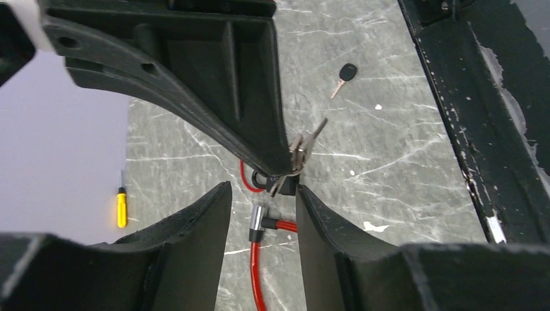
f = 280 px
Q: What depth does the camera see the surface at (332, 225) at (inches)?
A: 3.6 inches
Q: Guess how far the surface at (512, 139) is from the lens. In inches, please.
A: 12.9 inches
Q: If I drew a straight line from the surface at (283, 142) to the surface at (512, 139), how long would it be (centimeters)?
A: 33.1 centimeters
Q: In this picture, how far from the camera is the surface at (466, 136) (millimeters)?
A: 354 millimeters
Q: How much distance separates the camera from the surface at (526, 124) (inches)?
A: 12.7 inches
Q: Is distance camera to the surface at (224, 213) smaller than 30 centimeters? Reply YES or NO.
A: YES
